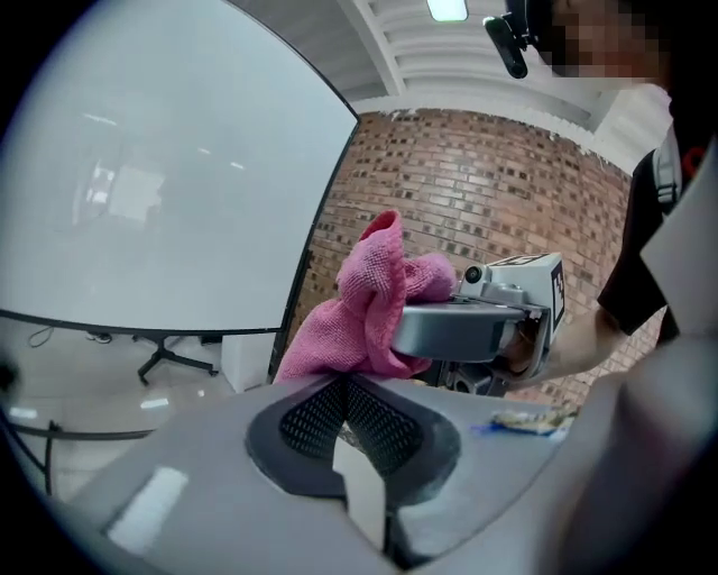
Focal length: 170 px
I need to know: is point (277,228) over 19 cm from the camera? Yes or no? Yes.
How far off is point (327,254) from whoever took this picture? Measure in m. 1.038 m.
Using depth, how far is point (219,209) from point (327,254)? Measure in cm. 72.9 cm.
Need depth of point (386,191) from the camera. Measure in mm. 888 mm.
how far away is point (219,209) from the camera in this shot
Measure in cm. 32.0 cm.
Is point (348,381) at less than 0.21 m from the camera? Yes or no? Yes.
